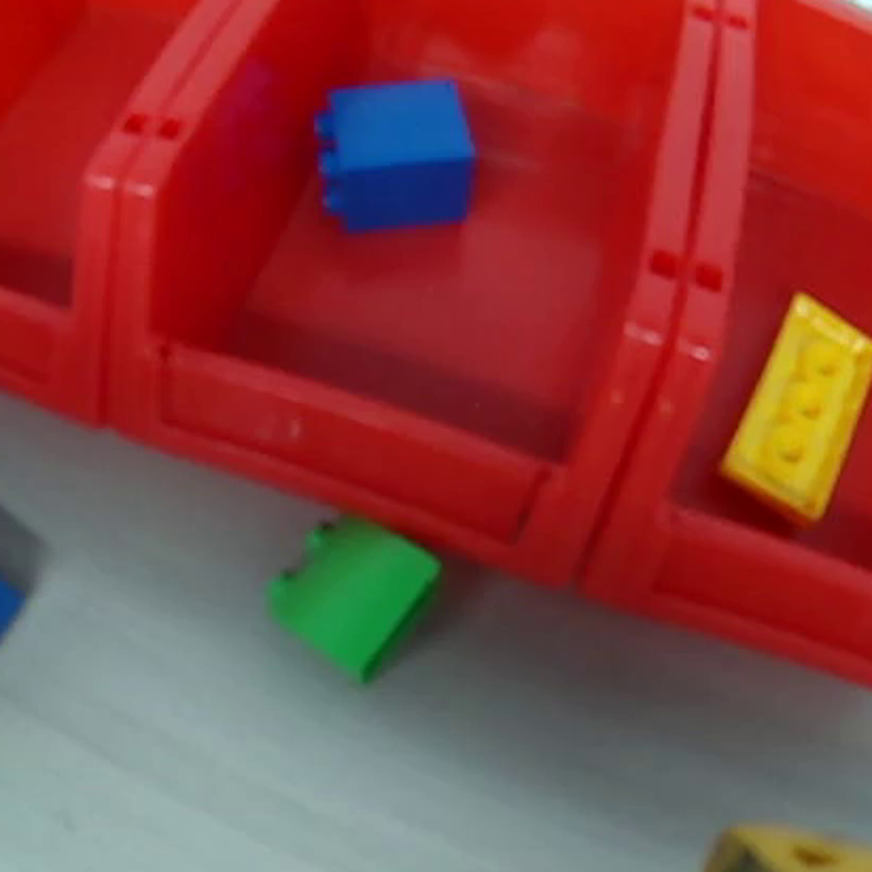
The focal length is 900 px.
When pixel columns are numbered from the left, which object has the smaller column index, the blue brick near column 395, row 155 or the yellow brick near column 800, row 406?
the blue brick
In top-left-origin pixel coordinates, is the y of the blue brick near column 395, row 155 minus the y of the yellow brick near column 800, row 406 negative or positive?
negative
